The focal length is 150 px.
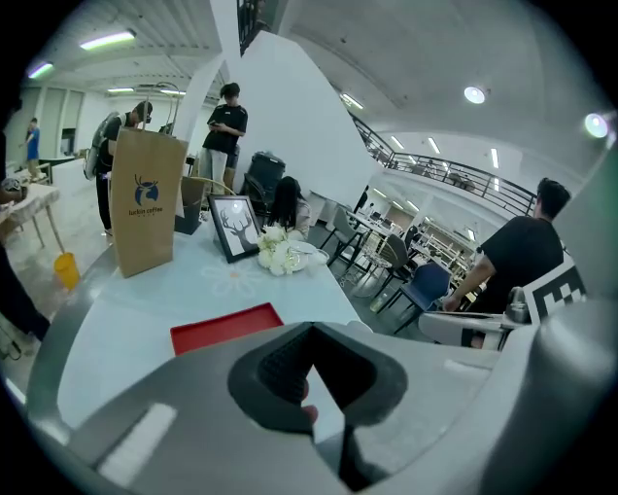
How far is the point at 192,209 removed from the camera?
36.6 centimetres

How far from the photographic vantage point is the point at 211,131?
1.356m

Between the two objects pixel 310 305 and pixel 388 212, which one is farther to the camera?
pixel 388 212

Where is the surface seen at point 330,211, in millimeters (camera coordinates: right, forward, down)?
(532, 3500, -879)

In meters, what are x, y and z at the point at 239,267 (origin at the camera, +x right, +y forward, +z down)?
(-0.189, 0.375, 0.055)

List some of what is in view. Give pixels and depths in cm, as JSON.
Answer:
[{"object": "red tray", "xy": [225, 328], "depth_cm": 22.4}]

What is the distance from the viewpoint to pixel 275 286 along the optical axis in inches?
14.69

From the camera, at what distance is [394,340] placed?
6.8cm

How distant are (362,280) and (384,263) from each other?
0.622 meters

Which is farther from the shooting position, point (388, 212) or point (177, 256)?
point (388, 212)

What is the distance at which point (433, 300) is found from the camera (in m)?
1.300

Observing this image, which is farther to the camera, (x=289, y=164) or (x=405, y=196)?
(x=405, y=196)

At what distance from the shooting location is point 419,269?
1.497 metres

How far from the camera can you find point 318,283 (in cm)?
45.5

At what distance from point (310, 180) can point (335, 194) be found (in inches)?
29.20

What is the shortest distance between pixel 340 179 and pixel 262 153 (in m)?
1.856

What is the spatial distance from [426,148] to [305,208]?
5.000 meters

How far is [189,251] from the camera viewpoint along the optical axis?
33.6 cm
